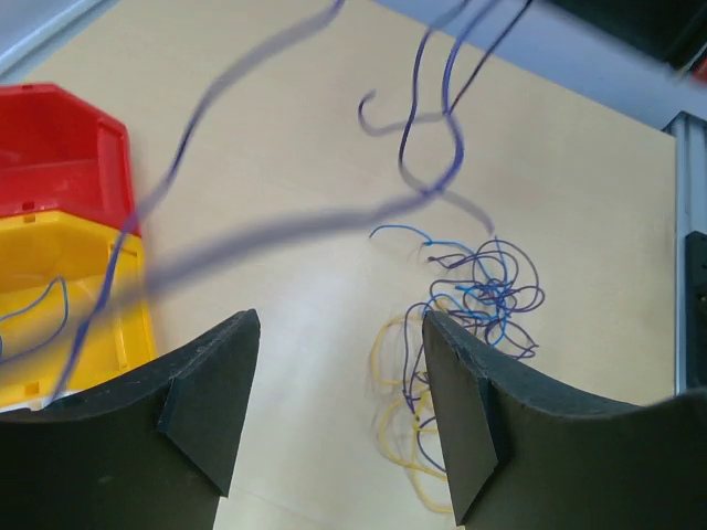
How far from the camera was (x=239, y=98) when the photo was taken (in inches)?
18.22

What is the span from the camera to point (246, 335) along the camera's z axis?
0.450ft

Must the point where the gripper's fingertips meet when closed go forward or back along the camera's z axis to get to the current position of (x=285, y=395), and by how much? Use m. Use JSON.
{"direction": "forward", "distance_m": 0.186}

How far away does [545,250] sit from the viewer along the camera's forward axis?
1.487ft

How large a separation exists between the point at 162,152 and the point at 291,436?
289mm

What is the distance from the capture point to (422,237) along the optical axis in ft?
1.41

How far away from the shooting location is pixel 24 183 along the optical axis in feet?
1.21

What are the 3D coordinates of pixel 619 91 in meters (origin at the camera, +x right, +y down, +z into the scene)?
(0.366, -0.251, 0.596)

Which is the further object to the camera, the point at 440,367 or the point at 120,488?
the point at 440,367

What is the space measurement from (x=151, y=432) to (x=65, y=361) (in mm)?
296

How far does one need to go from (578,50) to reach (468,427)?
0.64 meters

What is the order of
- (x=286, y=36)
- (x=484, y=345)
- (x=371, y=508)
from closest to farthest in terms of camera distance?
(x=484, y=345) < (x=371, y=508) < (x=286, y=36)

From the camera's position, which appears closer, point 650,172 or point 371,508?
point 371,508

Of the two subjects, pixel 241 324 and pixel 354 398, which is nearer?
pixel 241 324

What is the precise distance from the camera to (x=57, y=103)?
13.17 inches

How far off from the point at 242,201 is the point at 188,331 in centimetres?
13.3

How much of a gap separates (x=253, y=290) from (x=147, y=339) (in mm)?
97

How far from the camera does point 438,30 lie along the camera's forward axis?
1.943 feet

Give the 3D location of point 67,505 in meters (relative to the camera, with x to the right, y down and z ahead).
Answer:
(-0.039, 0.032, 0.058)

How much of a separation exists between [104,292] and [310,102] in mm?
294

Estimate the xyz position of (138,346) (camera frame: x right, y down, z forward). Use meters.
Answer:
(-0.147, 0.050, 0.289)

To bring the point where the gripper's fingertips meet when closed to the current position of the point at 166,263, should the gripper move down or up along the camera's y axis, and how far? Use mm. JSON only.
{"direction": "up", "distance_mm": 23}

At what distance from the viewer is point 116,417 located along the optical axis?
6.4 cm

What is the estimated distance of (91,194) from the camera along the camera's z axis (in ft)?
1.23

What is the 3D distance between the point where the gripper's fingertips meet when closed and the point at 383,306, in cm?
24.0

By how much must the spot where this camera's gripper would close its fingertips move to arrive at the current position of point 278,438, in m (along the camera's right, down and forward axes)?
(-0.052, 0.109, 0.172)

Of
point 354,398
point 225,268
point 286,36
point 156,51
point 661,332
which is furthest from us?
point 286,36
